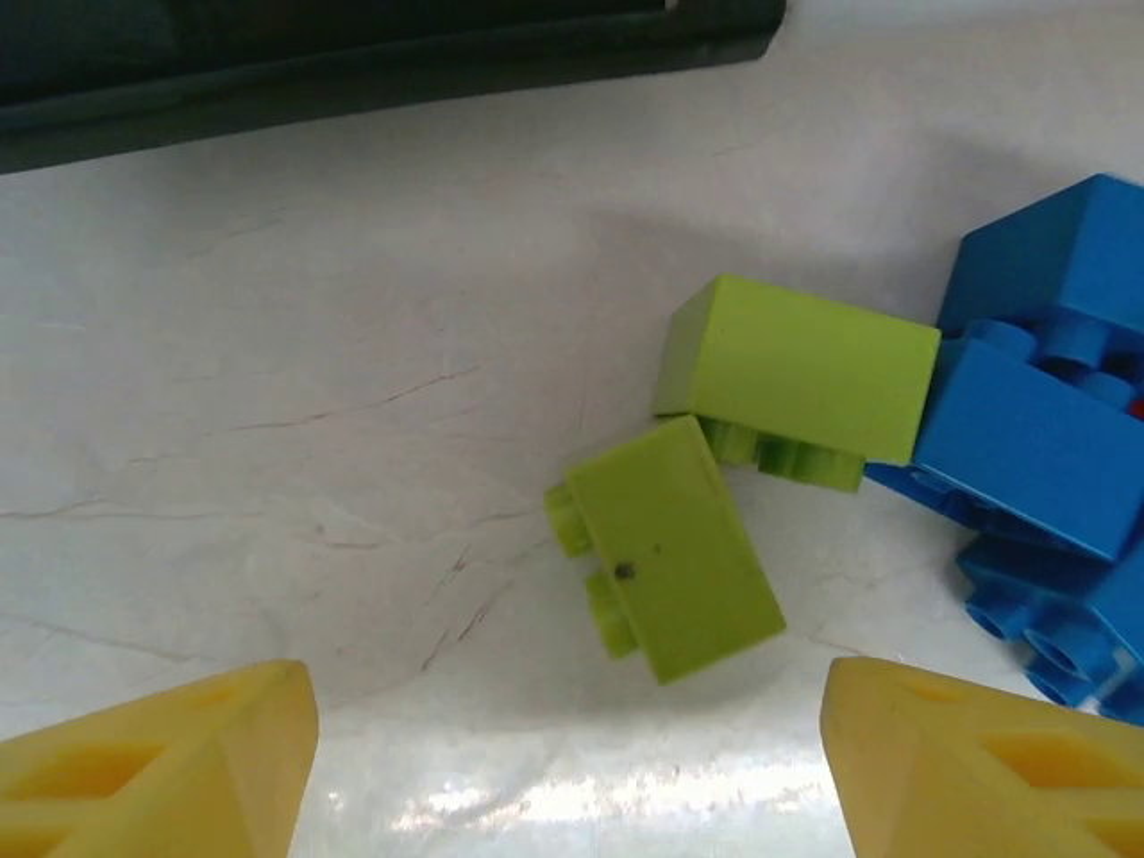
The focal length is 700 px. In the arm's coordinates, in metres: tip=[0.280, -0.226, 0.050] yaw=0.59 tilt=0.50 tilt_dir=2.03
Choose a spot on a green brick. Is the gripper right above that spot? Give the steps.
Green brick: pixel (681, 594)
Going straight down, the gripper lands at: (554, 639)
Gap right in the image ≈ 0.015 m
Gap up in the image ≈ 0.014 m
Image right, in the arm's axes = (cos(yaw), sin(yaw)) = (cos(0.59), sin(0.59)) = (0.831, 0.556)
Image up, in the arm's axes = (-sin(yaw), cos(yaw)) = (-0.556, 0.831)
Move = gap right × image right + gap up × image up = 0.015 × (0.831, 0.556) + 0.014 × (-0.556, 0.831) = (0.005, 0.020) m
New position = tip + move = (0.280, -0.226) + (0.005, 0.020) = (0.285, -0.206) m
Length of the move = √(0.005² + 0.020²) = 0.021 m
Lined up (within 0.02 m)? 0.021 ≥ 0.02, so no
